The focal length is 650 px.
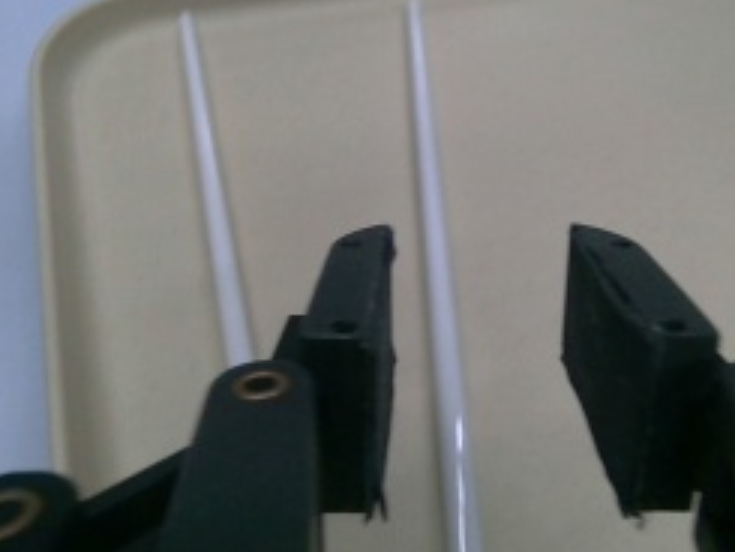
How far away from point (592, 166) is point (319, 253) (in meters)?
0.083

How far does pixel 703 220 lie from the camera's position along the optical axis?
0.564 feet

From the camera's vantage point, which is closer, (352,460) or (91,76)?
(352,460)

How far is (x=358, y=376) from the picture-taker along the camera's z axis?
0.247 ft

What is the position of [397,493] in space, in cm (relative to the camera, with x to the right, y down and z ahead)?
(0.6, 4.3, 13.0)

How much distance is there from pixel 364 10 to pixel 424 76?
3.6 centimetres

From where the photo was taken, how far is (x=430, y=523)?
0.417 feet

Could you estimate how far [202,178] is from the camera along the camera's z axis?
0.169 m

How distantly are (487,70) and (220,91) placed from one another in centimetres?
8.2

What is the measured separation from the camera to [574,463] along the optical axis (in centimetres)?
13.4

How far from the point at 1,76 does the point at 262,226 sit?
0.310 ft

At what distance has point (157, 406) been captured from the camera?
13.7cm

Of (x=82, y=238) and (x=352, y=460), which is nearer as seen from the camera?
(x=352, y=460)

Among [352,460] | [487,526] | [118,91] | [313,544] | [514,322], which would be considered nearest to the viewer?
[313,544]

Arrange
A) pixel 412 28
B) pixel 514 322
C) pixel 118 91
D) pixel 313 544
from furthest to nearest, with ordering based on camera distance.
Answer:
pixel 412 28 → pixel 118 91 → pixel 514 322 → pixel 313 544

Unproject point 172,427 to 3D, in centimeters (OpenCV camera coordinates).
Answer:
(-3.9, 3.0, 13.5)

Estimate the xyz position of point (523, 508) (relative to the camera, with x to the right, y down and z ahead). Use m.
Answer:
(0.031, 0.046, 0.129)

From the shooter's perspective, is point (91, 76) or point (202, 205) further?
point (91, 76)

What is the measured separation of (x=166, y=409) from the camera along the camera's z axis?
0.450ft

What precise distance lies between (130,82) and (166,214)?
0.164 feet

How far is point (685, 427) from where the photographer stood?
0.072 m

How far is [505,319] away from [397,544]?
5.6cm

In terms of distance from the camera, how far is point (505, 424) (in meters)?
0.138
